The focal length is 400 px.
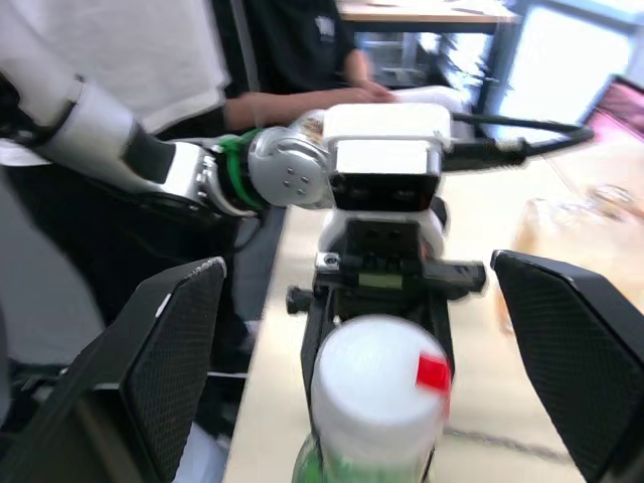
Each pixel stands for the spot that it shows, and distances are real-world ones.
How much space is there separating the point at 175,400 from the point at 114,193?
1.011 ft

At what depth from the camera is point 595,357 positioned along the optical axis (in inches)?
2.58

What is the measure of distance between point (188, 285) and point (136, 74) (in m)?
0.48

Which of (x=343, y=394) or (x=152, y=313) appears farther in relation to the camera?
(x=343, y=394)

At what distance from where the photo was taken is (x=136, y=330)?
0.06 meters

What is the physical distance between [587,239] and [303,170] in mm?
225

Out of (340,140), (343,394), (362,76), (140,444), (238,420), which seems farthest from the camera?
(362,76)

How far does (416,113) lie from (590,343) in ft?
0.32

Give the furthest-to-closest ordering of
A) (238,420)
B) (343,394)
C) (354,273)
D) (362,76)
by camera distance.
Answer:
(362,76), (238,420), (354,273), (343,394)

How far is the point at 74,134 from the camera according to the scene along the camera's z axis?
265mm

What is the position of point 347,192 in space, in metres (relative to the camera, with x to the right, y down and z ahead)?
(0.010, -0.018, 0.158)

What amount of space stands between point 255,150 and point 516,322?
0.725 ft

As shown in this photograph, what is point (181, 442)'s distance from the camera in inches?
2.84

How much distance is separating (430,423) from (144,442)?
0.07m

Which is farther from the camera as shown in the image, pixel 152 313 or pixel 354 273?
pixel 354 273

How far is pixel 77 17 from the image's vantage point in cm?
39.4

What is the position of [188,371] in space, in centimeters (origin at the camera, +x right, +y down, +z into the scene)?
(-2.6, 2.6, 7.6)

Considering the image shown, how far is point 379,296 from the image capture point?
0.18 m

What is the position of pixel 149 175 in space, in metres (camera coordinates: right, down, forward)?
(-0.135, -0.049, 0.308)

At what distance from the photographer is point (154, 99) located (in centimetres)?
49.8

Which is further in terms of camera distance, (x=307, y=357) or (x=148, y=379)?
(x=307, y=357)

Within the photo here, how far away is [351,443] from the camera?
0.340 feet

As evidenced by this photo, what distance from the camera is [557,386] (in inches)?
3.00
